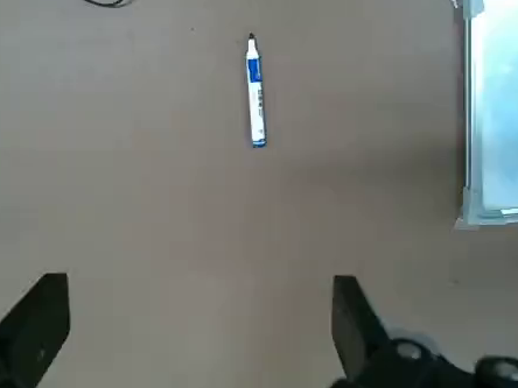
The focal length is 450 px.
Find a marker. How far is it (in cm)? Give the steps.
Location: (257, 94)
Edge pixels: (251, 34), (259, 147)
Size in pixels = √((259 - 251)² + (147 - 34)²) = 113 px
Real size ≈ 13.6 cm
Distance from the camera = focal length · real size / size in pixels = 450 · 13.6 / 113 = 54.2 cm
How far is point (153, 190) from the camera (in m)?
0.579
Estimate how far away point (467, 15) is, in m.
0.517
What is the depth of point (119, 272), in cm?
59.8
